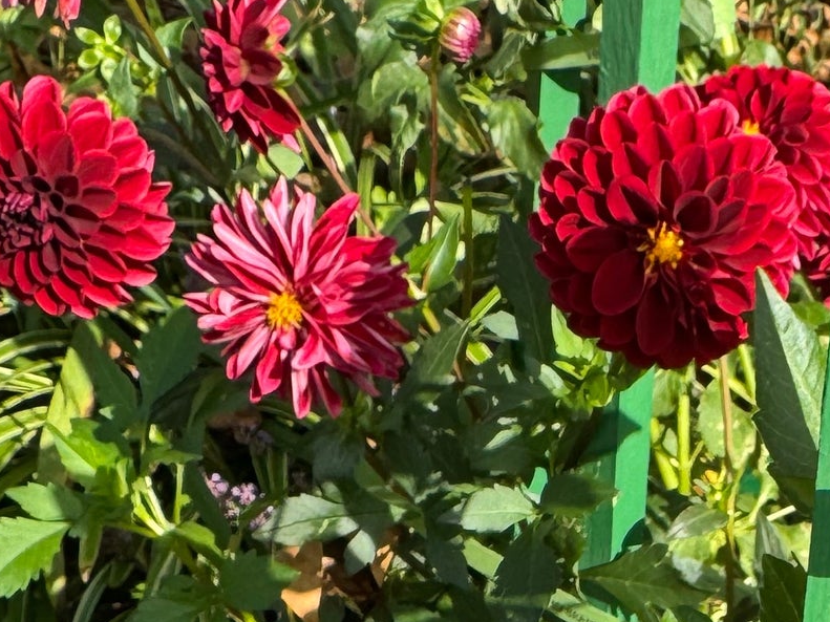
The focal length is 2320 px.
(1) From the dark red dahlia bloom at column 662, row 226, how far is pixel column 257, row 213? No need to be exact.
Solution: Best guess: 23 cm.
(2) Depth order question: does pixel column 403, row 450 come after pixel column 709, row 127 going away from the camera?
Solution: yes
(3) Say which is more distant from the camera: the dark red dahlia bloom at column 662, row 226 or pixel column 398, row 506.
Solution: My answer is pixel column 398, row 506.
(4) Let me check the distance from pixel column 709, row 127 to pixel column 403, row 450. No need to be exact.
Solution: 28 cm or so.
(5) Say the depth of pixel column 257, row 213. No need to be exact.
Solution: Looks like 106 cm.
